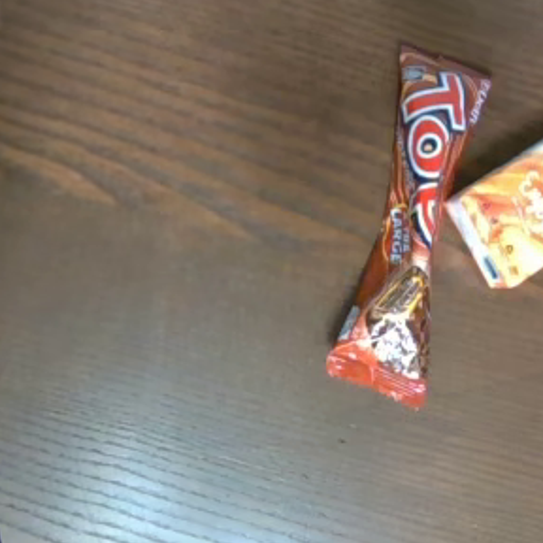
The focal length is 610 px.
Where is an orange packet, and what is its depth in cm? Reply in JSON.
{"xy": [379, 353], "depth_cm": 30.1}
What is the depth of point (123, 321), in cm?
31.9
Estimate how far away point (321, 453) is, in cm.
32.5
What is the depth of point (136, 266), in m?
0.319
